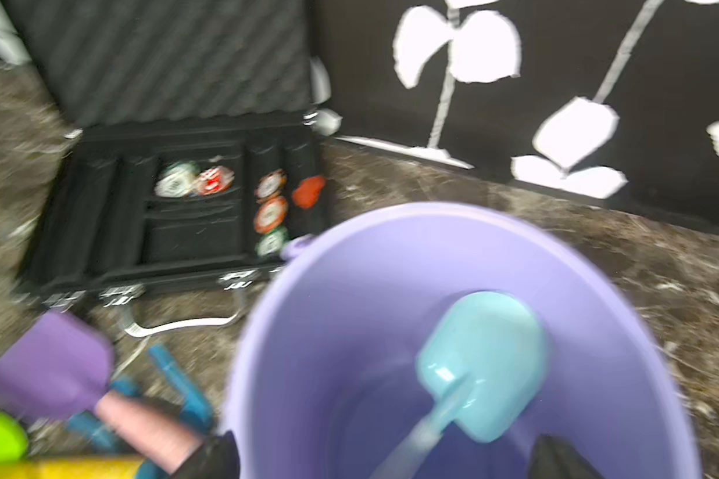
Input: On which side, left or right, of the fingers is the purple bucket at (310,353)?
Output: I'm going with left.
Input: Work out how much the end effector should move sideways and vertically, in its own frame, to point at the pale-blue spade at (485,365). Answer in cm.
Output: You'd move 6.8cm to the right and 10.3cm down.
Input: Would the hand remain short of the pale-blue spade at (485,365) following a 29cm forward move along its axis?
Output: no
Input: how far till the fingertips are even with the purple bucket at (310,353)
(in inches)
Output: 5.1in.
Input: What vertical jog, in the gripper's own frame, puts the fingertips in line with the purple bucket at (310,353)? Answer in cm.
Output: It's 9.2cm down in the gripper's frame.
